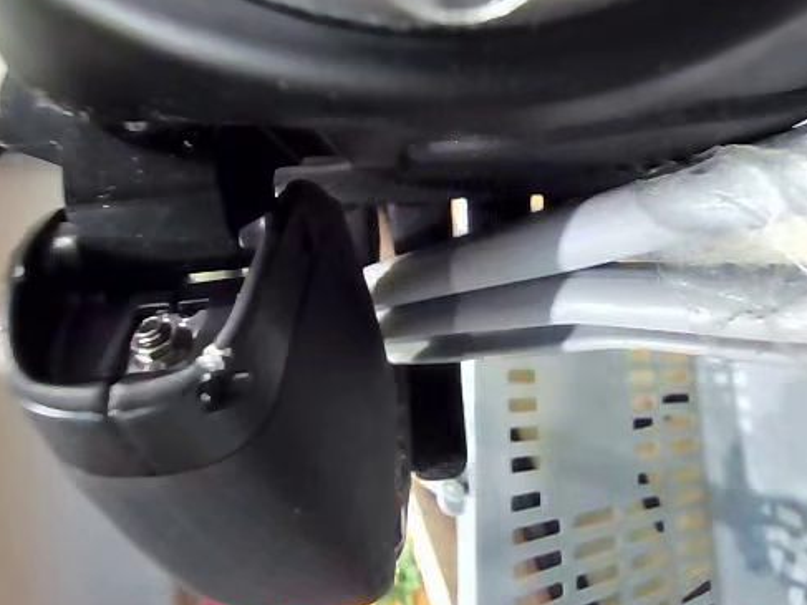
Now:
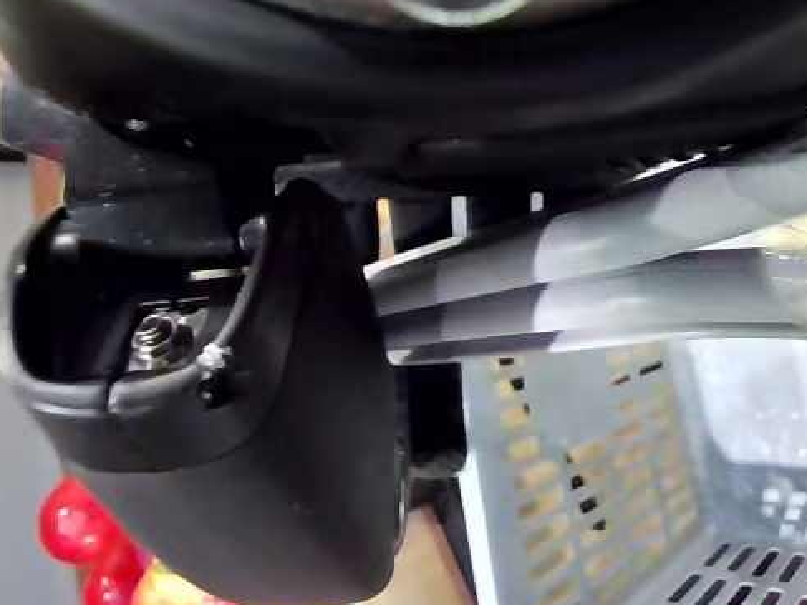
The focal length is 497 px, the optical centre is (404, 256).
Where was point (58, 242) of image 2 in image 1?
on the gripper
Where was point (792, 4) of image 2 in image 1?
on the gripper
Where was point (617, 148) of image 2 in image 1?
on the gripper
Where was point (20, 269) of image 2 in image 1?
on the gripper
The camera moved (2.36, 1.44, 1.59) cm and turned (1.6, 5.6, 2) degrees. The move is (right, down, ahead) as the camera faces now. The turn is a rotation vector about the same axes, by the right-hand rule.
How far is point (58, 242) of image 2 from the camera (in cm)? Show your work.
Same point in image 1: it moves with the camera, so can't triangulate
Depth: about 6.5 cm
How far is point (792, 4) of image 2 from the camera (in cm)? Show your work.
Same point in image 1: it moves with the camera, so can't triangulate
Depth: about 4.5 cm
